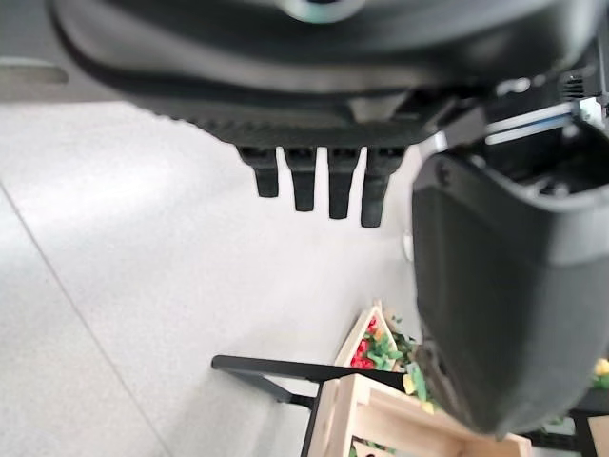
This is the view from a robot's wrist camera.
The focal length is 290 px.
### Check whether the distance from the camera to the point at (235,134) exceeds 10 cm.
No

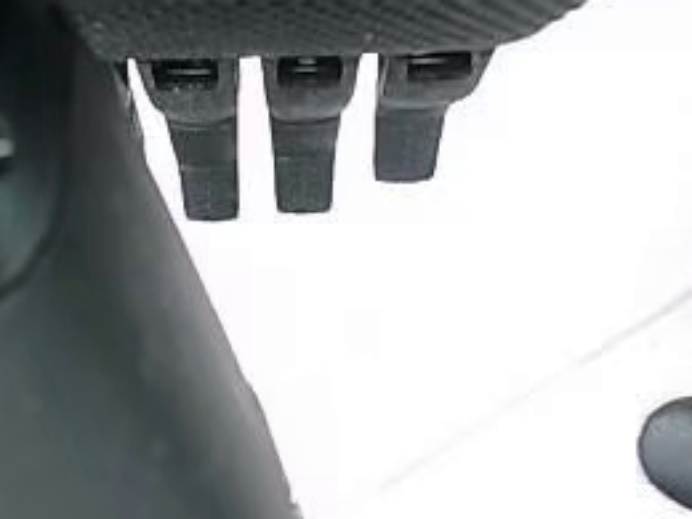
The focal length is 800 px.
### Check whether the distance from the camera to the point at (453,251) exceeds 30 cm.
Yes

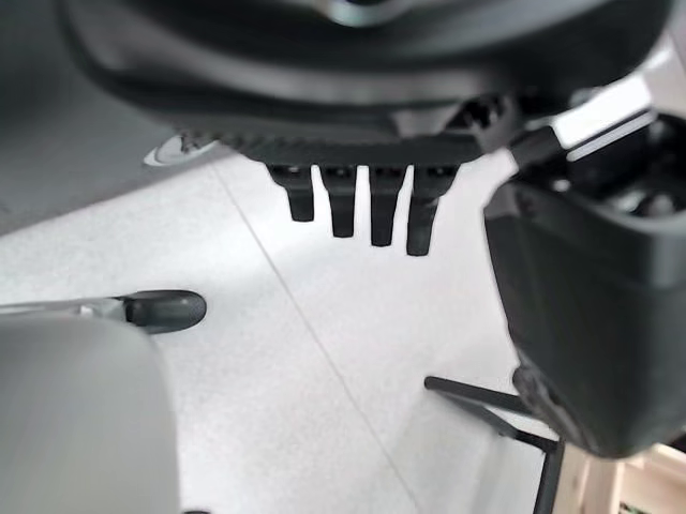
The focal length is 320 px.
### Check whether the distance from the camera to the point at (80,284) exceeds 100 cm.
No

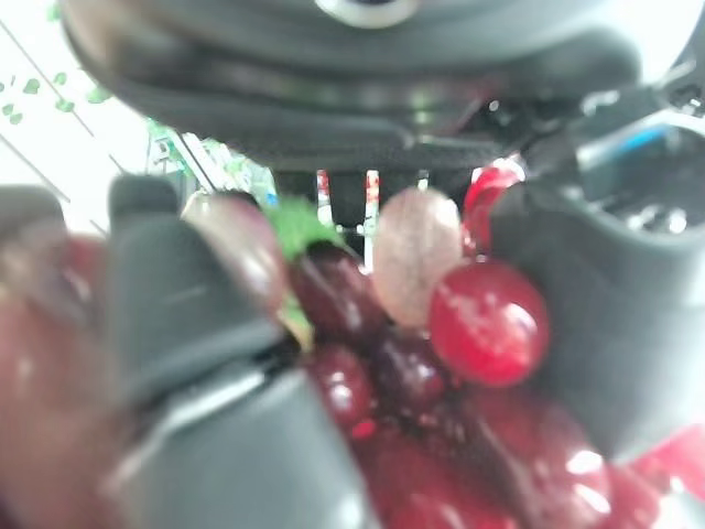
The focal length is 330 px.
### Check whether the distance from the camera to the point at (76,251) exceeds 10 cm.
No

